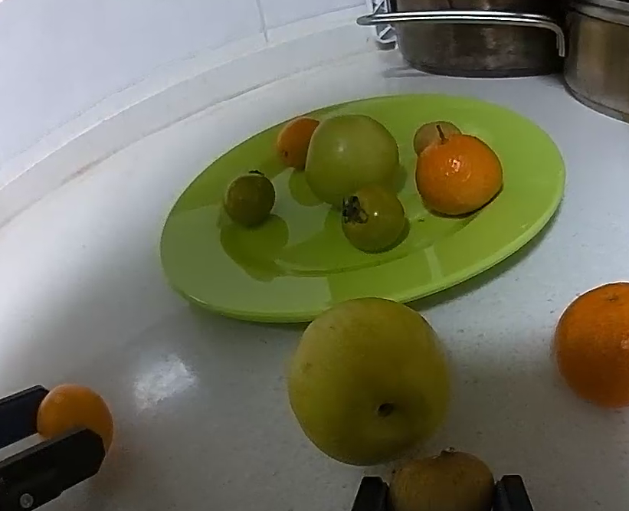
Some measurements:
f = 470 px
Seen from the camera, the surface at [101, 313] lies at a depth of 26 centimeters.
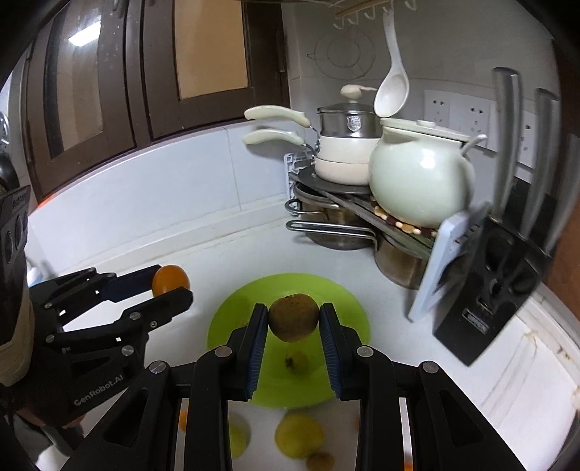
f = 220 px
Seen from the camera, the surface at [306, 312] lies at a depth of 11 centimeters.
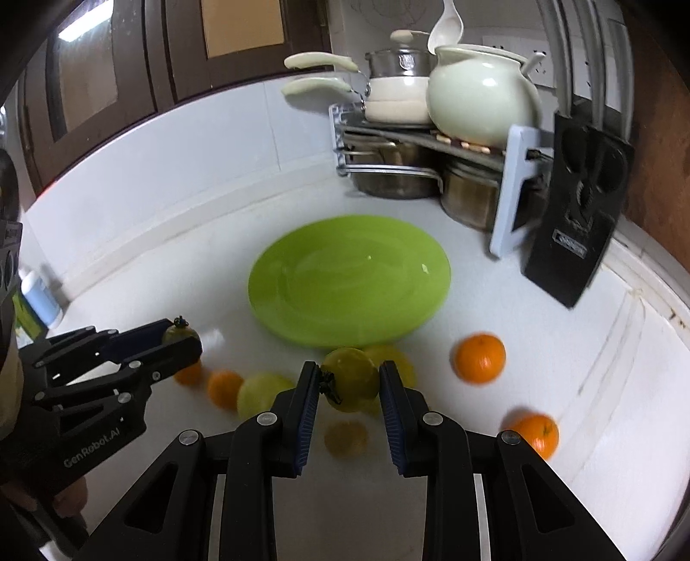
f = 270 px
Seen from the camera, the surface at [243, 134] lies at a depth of 41 centimeters.
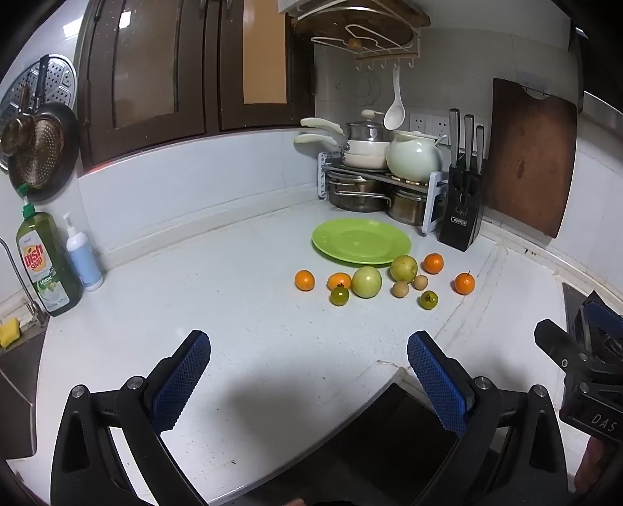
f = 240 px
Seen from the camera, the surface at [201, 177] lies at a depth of 55 centimeters.
